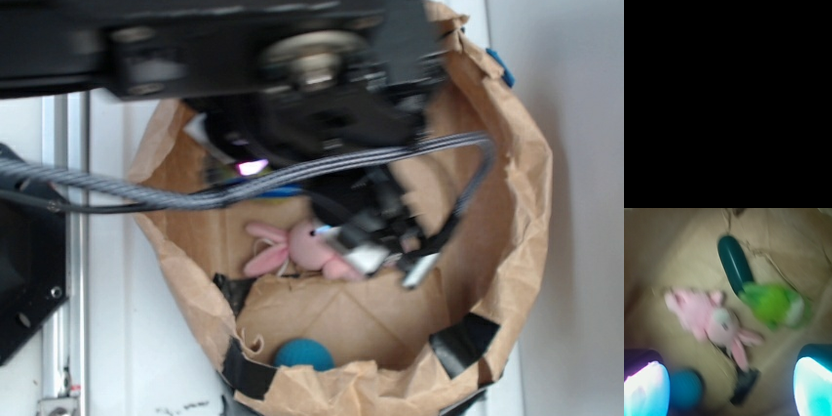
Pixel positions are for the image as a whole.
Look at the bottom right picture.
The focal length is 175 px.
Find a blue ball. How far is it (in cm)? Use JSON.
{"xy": [685, 387], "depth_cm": 17.7}
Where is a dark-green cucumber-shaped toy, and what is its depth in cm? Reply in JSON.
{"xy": [734, 265], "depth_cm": 17.9}
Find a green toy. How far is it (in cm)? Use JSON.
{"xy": [776, 304], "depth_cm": 16.7}
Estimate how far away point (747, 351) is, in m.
0.200
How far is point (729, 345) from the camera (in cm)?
18.1
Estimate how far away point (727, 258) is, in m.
0.182
